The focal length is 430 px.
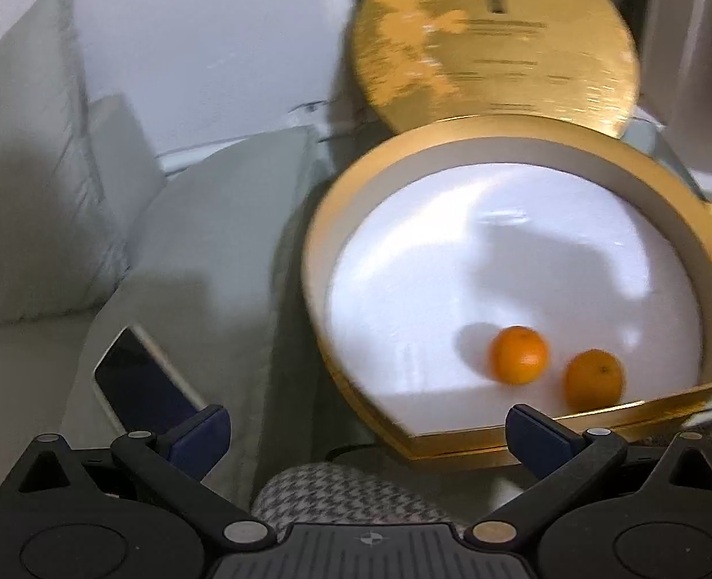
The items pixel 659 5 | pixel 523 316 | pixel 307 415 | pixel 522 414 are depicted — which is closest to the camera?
pixel 522 414

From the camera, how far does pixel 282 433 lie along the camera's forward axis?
1.130 ft

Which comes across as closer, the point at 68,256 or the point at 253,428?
the point at 253,428

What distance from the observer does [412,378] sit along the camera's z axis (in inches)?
12.25

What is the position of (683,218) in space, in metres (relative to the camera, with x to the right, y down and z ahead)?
(0.308, -0.070, 0.311)

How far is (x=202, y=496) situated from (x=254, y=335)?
0.307 m

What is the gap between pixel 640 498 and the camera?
58 millimetres

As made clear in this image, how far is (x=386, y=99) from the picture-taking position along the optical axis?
18.05 inches

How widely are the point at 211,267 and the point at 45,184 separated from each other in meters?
0.265

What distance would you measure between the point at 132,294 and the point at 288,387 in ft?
0.745

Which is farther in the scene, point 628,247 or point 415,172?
point 415,172

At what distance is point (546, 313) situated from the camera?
32.3 cm

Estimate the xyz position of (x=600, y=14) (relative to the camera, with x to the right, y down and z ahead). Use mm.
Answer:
(304, -355, 388)

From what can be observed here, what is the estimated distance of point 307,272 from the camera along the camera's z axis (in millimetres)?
303

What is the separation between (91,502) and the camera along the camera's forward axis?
0.194 ft

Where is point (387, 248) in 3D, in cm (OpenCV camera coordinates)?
(2.9, -3.8, 39.2)

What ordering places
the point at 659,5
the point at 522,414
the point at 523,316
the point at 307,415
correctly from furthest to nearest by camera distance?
1. the point at 659,5
2. the point at 307,415
3. the point at 523,316
4. the point at 522,414

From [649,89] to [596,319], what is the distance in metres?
0.514

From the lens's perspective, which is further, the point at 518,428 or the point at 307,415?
the point at 307,415

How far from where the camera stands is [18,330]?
539 millimetres

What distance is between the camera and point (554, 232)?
37.0 centimetres

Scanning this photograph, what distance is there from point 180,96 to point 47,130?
21.4 centimetres

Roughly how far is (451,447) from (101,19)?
665mm
